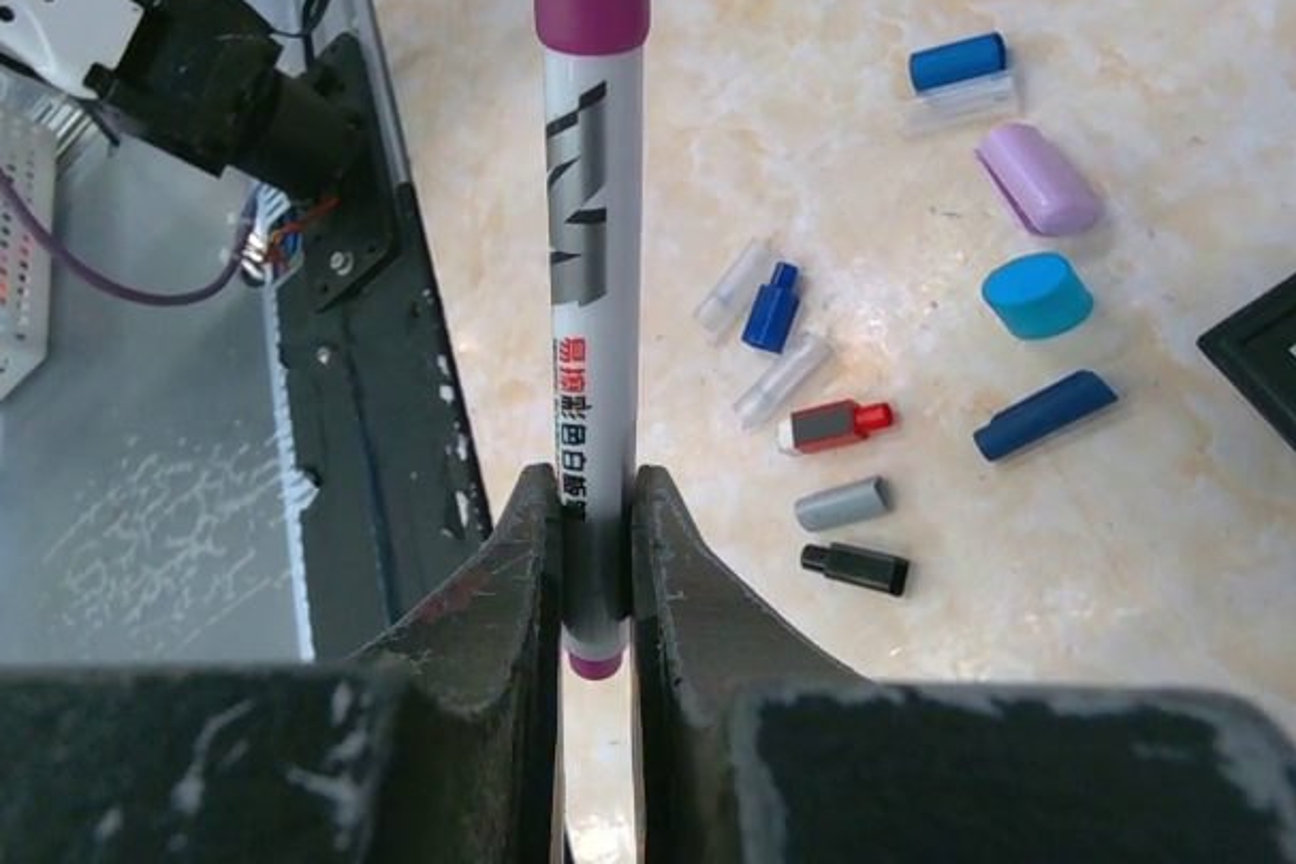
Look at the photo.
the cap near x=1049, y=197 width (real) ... 2.3cm
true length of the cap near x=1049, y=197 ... 4.3cm
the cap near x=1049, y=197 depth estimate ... 28.6cm
